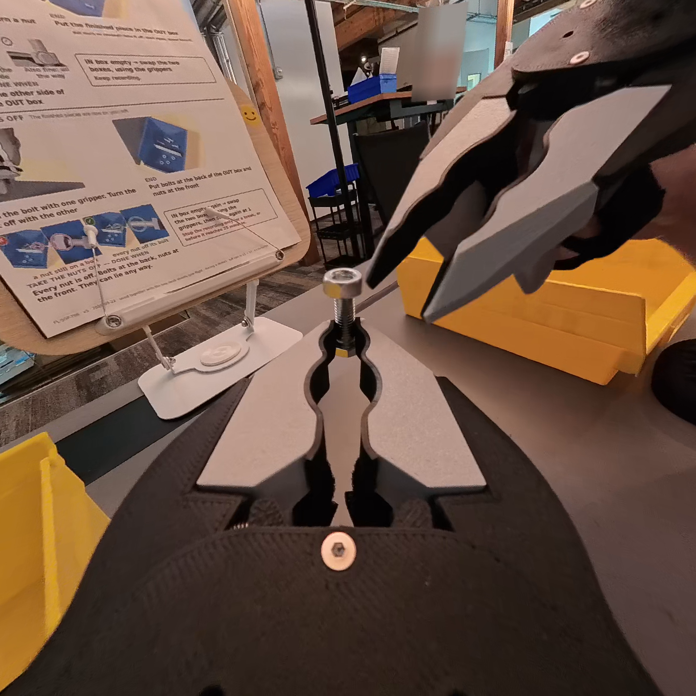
camera range to the spot at x=424, y=431 (mm) = 76
viewer distance to the spot at x=193, y=491 (mm) = 64
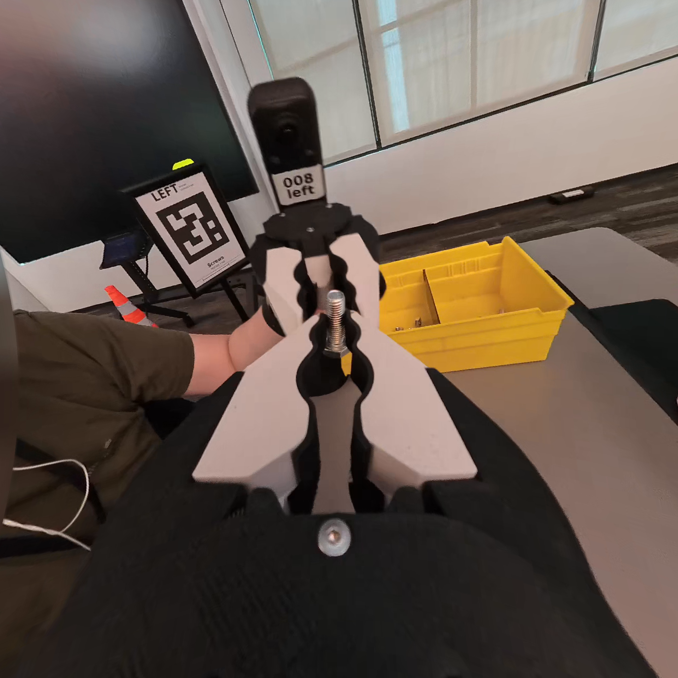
camera range to the spot at x=643, y=536 (mm) = 239
viewer distance to the spot at x=652, y=477 (mm) = 268
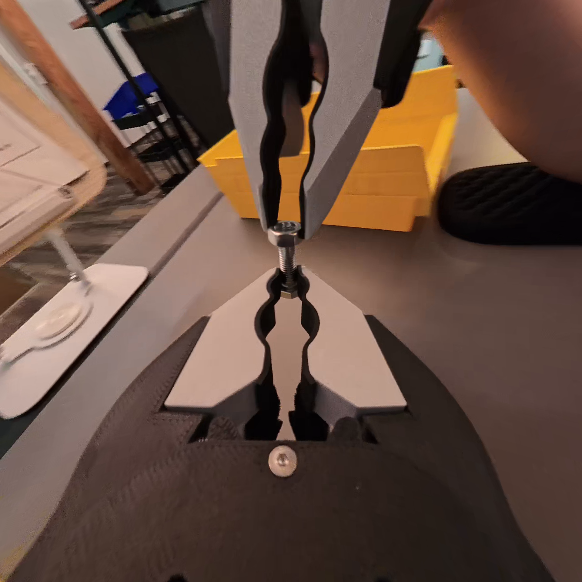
camera range to the spot at x=146, y=67 (mm) = 689
viewer distance to the spot at x=535, y=36 (mm) = 167
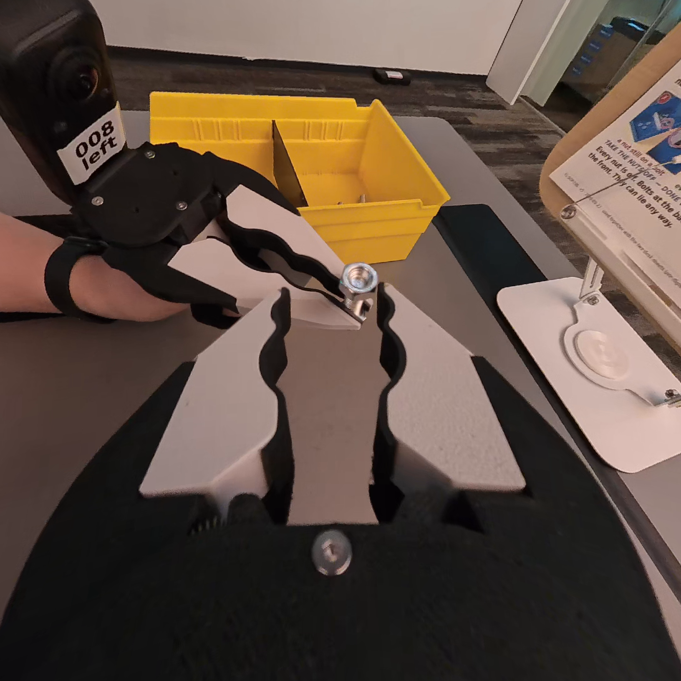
camera range to the spot at x=495, y=165 (mm) = 2095
viewer distance to the spot at x=528, y=175 (mm) = 2102
